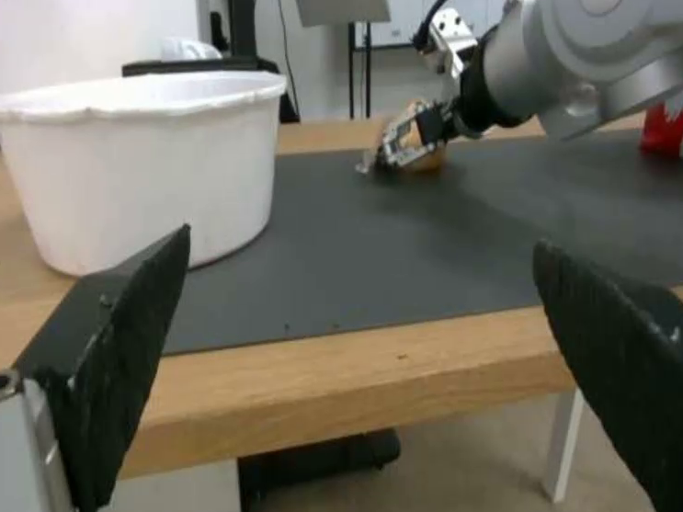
the point at (517,311) z-depth ... 27.9 centimetres
camera distance difference the point at (265,26) vs the bag near (429,163) ... 227.6 centimetres
camera-nearest of the point at (639,180) and the point at (201,185) ... The point at (201,185)
the point at (633,24) observed depth ... 26.5 centimetres
viewer distance to the point at (569,107) ... 33.8 centimetres
straight-line distance the point at (667,229) to the bag near (429,163) ... 23.1 centimetres
